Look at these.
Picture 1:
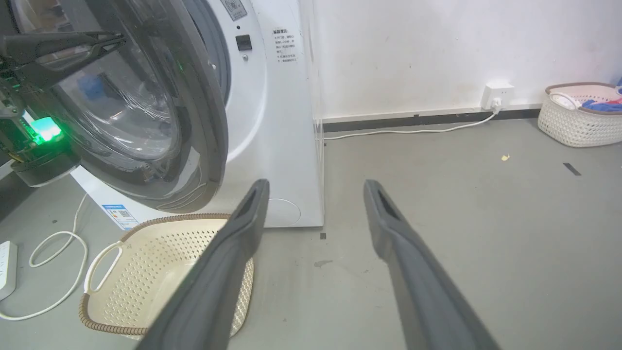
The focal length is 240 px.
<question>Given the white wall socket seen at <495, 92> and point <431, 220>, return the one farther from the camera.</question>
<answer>the white wall socket seen at <495, 92></answer>
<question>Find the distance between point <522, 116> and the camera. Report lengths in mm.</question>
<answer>967 millimetres</answer>
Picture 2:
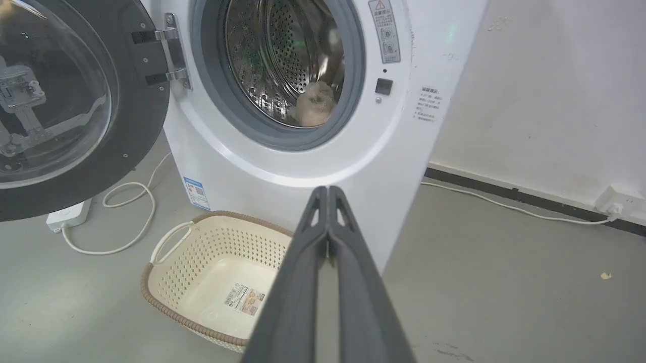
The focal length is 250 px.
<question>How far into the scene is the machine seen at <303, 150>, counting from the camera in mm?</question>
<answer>512 millimetres</answer>
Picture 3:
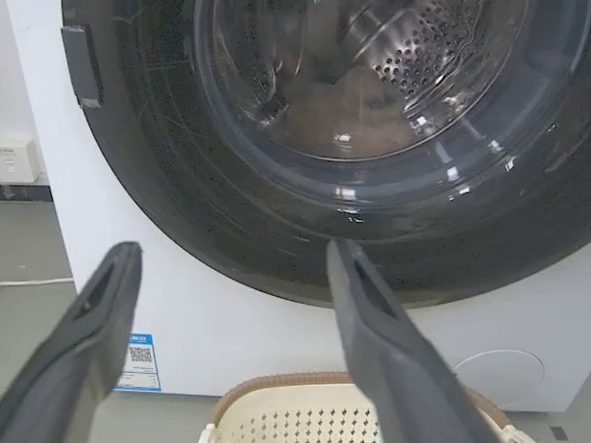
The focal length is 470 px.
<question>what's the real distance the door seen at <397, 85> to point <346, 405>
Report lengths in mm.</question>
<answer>340 millimetres</answer>
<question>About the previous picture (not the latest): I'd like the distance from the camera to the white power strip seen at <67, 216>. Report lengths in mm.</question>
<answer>714 millimetres</answer>
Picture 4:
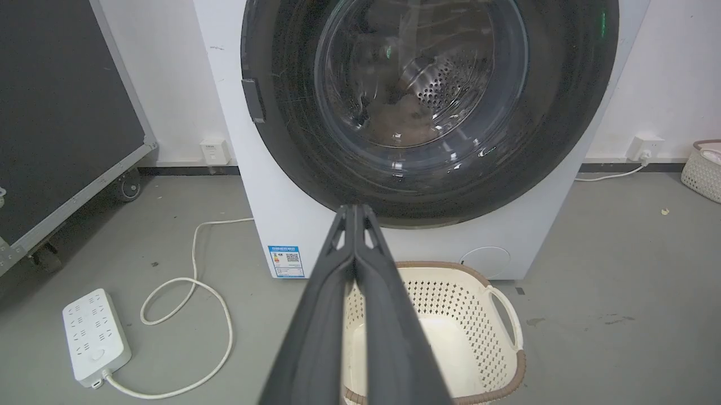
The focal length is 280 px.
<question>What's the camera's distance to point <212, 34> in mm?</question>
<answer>377 millimetres</answer>
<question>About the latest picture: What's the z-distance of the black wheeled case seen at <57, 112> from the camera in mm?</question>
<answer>709 millimetres</answer>
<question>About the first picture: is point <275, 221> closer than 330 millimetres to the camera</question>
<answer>no</answer>
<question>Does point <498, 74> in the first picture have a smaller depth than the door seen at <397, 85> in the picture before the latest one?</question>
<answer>no</answer>
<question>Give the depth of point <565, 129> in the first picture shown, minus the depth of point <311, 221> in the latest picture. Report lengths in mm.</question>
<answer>240 millimetres</answer>
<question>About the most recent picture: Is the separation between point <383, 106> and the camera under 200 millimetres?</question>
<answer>no</answer>
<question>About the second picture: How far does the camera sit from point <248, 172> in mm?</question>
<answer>582 millimetres</answer>
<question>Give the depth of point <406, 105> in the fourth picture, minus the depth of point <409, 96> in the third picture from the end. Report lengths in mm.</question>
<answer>116 millimetres</answer>
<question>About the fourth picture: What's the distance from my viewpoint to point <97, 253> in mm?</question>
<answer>822 millimetres</answer>
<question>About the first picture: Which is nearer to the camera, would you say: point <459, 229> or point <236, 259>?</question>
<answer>point <236, 259></answer>
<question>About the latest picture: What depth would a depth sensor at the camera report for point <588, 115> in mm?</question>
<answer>373 millimetres</answer>
